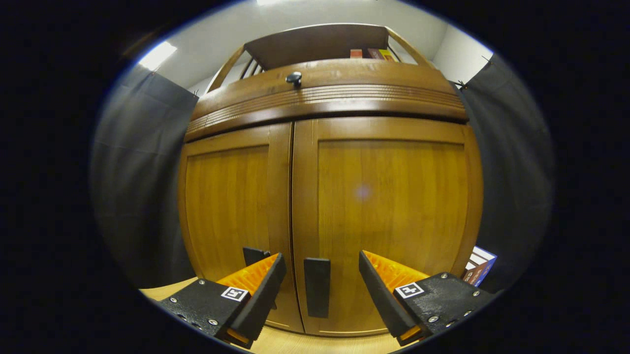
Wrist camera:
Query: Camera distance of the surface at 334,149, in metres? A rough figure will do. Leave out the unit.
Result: 0.20
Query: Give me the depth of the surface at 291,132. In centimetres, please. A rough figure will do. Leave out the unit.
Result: 21
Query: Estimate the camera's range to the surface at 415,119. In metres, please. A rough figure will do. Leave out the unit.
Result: 0.17
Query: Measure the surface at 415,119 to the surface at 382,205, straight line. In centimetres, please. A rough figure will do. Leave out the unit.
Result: 14
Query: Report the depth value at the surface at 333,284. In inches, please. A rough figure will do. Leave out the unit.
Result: 7
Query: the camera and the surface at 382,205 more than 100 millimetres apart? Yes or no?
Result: yes
